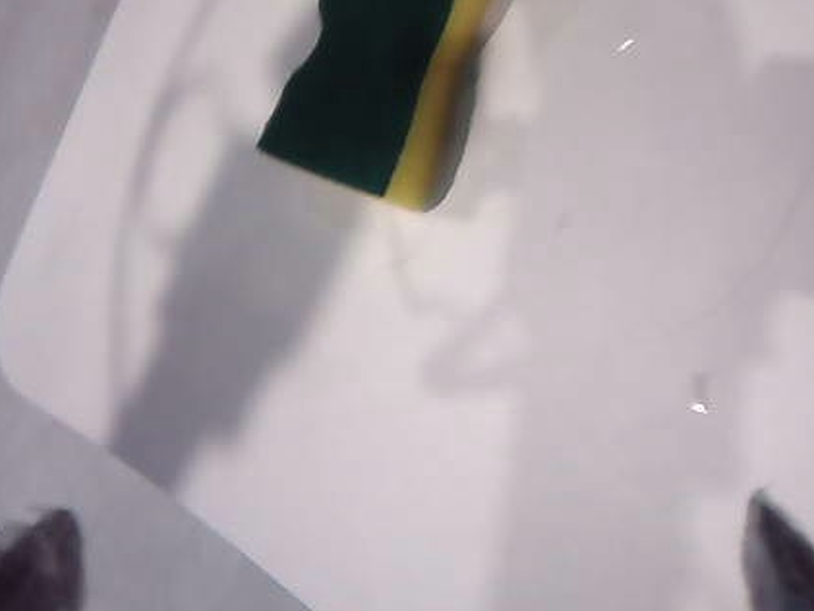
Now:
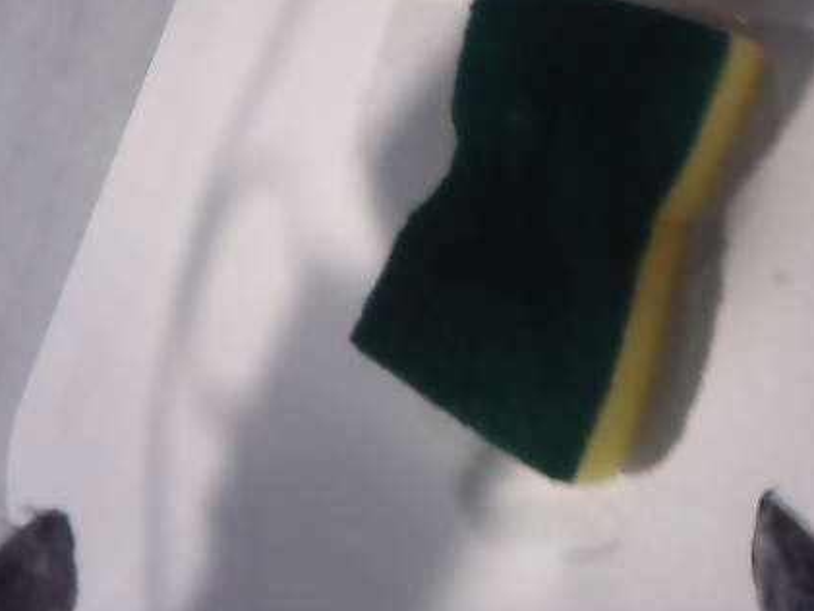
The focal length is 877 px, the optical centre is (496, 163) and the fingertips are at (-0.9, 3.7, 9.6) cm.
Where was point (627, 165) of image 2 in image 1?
[417, 26]
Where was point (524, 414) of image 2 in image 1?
[356, 166]
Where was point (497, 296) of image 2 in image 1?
[344, 105]
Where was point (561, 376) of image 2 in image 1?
[378, 141]
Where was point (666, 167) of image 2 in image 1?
[438, 26]
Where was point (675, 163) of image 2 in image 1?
[443, 23]
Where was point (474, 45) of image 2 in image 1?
out of view
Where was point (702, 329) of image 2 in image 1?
[464, 128]
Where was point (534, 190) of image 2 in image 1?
[366, 45]
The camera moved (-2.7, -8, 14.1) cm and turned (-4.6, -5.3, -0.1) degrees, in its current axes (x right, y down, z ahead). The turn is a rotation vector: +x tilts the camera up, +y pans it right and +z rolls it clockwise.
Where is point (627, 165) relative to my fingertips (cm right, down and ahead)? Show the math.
Match in image 1: (417, 26)
Lens distortion: small
Without the rotation = (417, 26) rotated by (4.6, 5.3, 0.1) degrees = (498, -47)
Shift in y = -47 - 165 = -212 px
Pixels from centre = -47 - 163 = -210 px
Depth = (focal length · move down - pixels from centre · move ahead) / shift = (877 · (-8) - (-210) · 14.1) / (-212) = (-7016 - (-2961)) / (-212) = -4055 / (-212) = 19.1 cm
Right of the camera = (x - centre x) · depth / focal length = (627 - 496) · 19.1 / 877 = 2.9 cm
Down from the camera = (y - centre y) · depth / focal length = (165 - 163) · 19.1 / 877 = 0.0 cm
Offset = (right, down, depth) - fingertips = (2.9, 0.0, 19.1) - (-0.9, 3.7, 9.6) = (3.8, -3.7, 9.5) cm
Between the fingers? no
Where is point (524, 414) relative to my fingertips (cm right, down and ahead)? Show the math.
Match in image 1: (356, 166)
Lens distortion: small
Without the rotation = (356, 166) rotated by (4.6, 5.3, 0.1) degrees = (438, 96)
Shift in y = 96 - 414 = -318 px
Pixels from centre = 96 - 163 = -67 px
Depth = (focal length · move down - pixels from centre · move ahead) / shift = (877 · (-8) - (-67) · 14.1) / (-318) = (-7016 - (-944.7)) / (-318) = -6071.3 / (-318) = 19.1 cm
Right of the camera = (x - centre x) · depth / focal length = (524 - 496) · 19.1 / 877 = 0.6 cm
Down from the camera = (y - centre y) · depth / focal length = (414 - 163) · 19.1 / 877 = 5.5 cm
Offset = (right, down, depth) - fingertips = (0.6, 5.5, 19.1) - (-0.9, 3.7, 9.6) = (1.5, 1.8, 9.5) cm
Between the fingers? no
